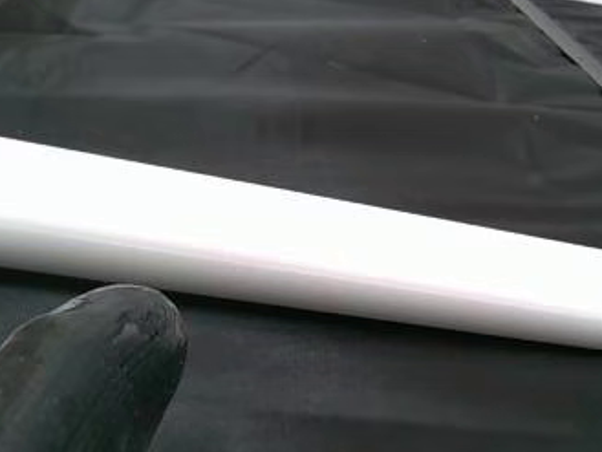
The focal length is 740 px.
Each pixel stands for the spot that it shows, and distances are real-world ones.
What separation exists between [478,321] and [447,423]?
3.0 cm

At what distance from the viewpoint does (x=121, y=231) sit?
0.559 feet

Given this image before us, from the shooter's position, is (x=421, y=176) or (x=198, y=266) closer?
(x=198, y=266)

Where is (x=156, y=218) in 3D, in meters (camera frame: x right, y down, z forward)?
(-0.033, -0.002, 0.172)

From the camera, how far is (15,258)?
0.567 ft

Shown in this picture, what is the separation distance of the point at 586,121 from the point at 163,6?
0.769 feet

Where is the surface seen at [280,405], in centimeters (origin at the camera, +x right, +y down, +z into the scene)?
(-0.4, 3.8, 15.6)

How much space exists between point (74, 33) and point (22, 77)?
0.07 meters

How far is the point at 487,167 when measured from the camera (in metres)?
0.27

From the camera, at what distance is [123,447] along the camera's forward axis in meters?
0.08

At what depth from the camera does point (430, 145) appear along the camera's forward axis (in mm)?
283

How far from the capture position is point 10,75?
28.5cm

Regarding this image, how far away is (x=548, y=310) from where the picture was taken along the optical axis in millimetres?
176

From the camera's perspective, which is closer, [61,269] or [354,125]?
[61,269]

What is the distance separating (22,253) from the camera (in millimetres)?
172

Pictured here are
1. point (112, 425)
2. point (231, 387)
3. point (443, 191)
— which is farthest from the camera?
point (443, 191)

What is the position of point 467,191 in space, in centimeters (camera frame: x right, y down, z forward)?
(5.8, -1.2, 25.4)

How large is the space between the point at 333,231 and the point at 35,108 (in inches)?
5.41

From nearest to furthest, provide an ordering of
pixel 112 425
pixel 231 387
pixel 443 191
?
pixel 112 425 < pixel 231 387 < pixel 443 191

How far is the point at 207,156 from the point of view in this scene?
0.814ft

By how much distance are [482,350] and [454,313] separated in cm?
1.2

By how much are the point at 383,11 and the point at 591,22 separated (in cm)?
18.9

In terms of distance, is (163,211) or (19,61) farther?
(19,61)
